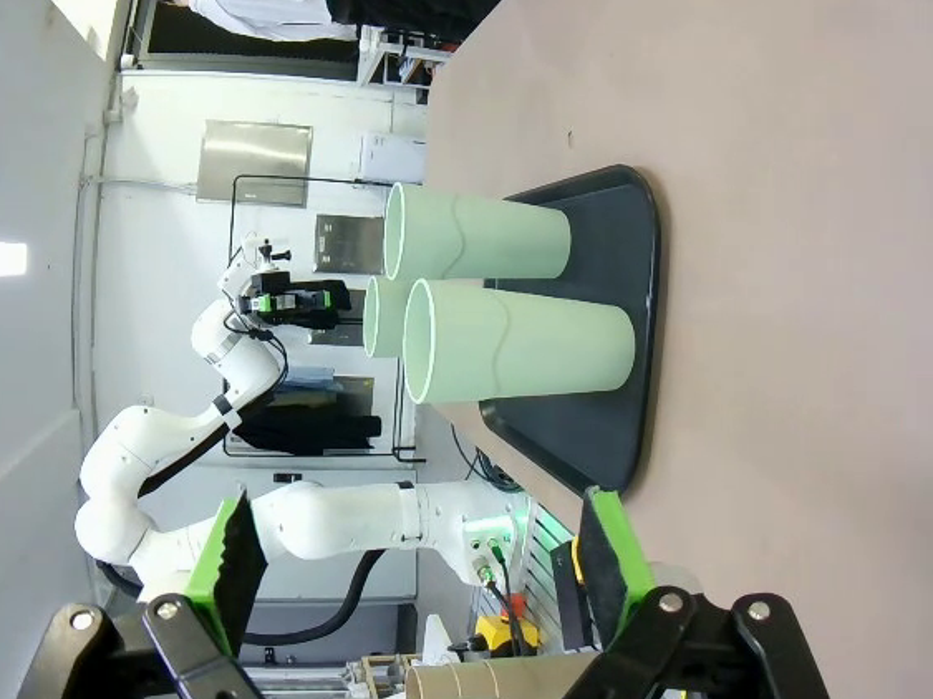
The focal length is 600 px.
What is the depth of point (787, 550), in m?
0.263
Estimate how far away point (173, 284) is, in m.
4.067
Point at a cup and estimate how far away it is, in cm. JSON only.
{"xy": [478, 342], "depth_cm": 38.6}
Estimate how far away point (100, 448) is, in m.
0.916
